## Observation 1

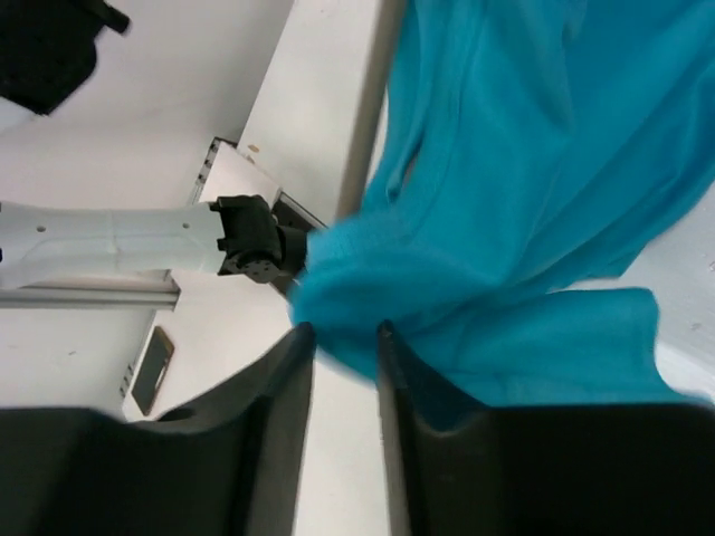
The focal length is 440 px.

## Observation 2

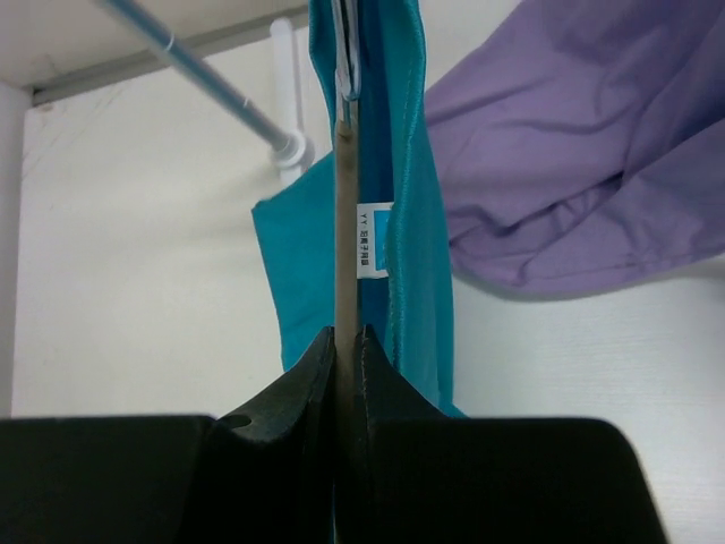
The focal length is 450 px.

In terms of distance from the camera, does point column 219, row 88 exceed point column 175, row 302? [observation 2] no
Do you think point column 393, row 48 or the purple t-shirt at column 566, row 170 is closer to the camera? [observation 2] point column 393, row 48
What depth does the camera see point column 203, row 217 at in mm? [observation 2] 649 mm
